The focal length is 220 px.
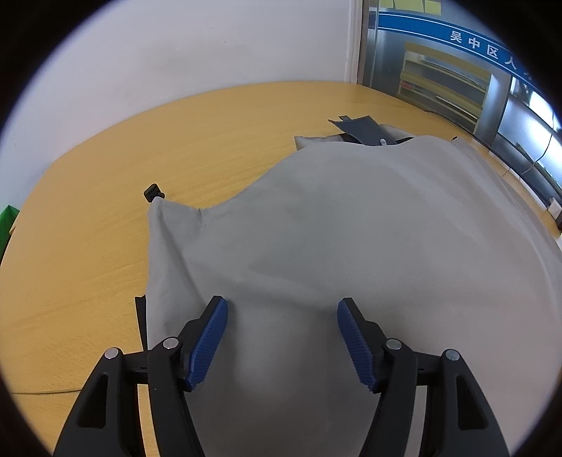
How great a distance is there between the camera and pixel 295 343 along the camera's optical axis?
0.118m

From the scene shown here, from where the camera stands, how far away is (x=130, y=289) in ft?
0.440

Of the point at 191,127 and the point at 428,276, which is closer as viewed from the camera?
the point at 428,276

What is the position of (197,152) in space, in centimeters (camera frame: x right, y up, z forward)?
(-11.7, 12.5, 26.7)

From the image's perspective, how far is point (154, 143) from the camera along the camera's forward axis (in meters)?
0.305

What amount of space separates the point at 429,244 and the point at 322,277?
96 millimetres

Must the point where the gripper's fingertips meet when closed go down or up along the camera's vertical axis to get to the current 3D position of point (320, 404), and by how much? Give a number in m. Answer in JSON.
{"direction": "down", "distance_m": 0.056}

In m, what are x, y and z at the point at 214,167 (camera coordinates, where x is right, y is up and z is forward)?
(-0.079, 0.090, 0.238)

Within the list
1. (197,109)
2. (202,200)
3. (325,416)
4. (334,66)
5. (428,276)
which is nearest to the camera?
(325,416)

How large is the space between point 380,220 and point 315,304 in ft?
0.273

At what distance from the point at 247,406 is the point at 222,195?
178mm

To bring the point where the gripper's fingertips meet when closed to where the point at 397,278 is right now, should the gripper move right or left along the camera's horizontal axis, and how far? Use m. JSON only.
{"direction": "right", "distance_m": 0.080}

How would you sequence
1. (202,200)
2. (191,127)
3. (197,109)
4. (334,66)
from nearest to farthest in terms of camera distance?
(202,200) → (191,127) → (197,109) → (334,66)

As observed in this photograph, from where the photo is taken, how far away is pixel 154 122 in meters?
0.401

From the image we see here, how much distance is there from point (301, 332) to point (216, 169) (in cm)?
19.7

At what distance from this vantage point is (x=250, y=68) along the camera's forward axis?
60.7cm

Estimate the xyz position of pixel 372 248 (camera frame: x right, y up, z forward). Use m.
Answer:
(0.065, -0.003, 0.146)

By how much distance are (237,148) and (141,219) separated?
0.158 m

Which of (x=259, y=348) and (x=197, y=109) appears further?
(x=197, y=109)

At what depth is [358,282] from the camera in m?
0.135

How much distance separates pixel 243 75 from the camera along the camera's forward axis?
617 mm

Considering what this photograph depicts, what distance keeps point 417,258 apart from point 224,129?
340 millimetres

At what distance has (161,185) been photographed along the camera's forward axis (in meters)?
0.218

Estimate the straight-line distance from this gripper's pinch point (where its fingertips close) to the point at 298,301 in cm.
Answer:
1.1

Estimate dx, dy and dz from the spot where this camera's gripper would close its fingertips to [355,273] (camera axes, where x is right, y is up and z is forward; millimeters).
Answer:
(49, 15, 8)

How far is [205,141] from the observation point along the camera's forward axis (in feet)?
0.953

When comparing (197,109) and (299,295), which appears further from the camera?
(197,109)
